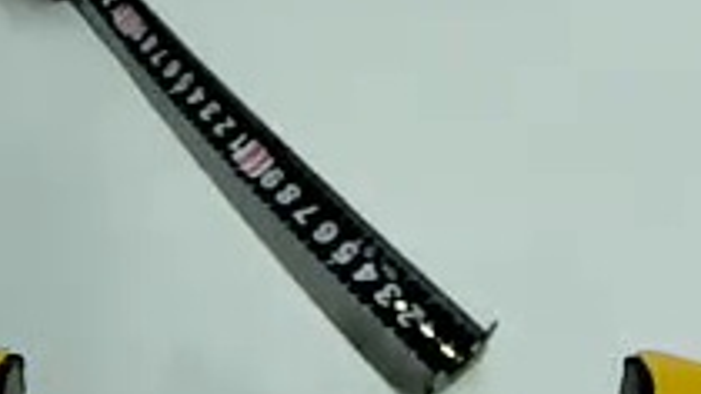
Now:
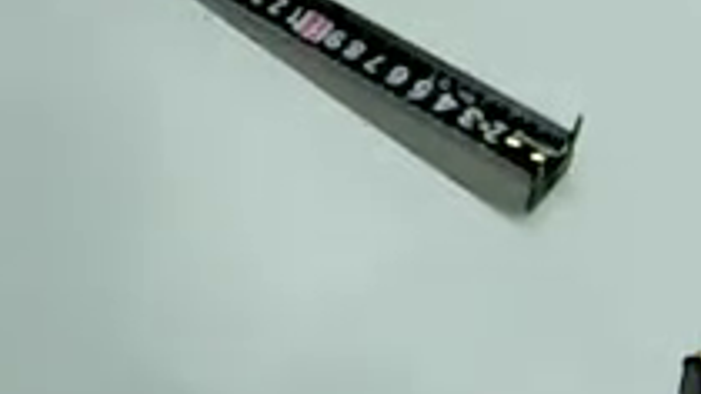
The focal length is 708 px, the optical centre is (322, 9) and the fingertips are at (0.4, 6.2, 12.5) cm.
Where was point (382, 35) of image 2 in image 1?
[318, 183]
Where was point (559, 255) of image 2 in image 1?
out of view
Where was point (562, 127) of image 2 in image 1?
[477, 325]
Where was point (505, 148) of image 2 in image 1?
[416, 336]
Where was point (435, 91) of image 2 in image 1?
[359, 258]
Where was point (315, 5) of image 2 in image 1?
[259, 134]
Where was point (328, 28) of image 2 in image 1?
[267, 164]
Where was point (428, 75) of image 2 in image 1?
[356, 238]
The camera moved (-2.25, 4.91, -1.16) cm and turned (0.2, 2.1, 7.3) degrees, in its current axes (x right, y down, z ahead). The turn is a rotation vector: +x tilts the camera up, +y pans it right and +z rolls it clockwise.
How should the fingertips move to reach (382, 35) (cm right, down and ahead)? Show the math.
Same point in image 1: (318, 183)
Lens distortion: small
With the camera's turn undone = (318, 183) rotated by (-0.2, -2.1, -7.3) degrees = (314, 186)
Parallax in y = 186 - 35 = 151 px
Pixels from centre = 186 - 9 = 177 px
Depth = (focal length * move down - pixels from centre * move ahead) / parallax = (708 * 4.91 - 177 * (-1.16)) / 151 = (3476.28 - (-205.32)) / 151 = 3681.6 / 151 = 24.4 cm
Right of the camera = (x - centre x) * depth / focal length = (382 - 322) * 24.4 / 708 = 2.1 cm
Down from the camera = (y - centre y) * depth / focal length = (35 - 9) * 24.4 / 708 = 0.9 cm
From the fingertips = (right, down, depth) - fingertips = (2.1, 0.9, 24.4) - (0.4, 6.2, 12.5) = (1.7, -5.3, 11.9) cm
Is that point where the fingertips would close? no
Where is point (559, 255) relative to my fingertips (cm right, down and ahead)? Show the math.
Same point in image 1: out of view, so can't triangulate
Depth: about 18.4 cm
Right of the camera: about 6.7 cm
Down from the camera: about 6.9 cm
From the fingertips = (right, down, depth) - fingertips = (6.7, 6.9, 18.4) - (0.4, 6.2, 12.5) = (6.3, 0.7, 5.9) cm
Is that point where the fingertips would close? no
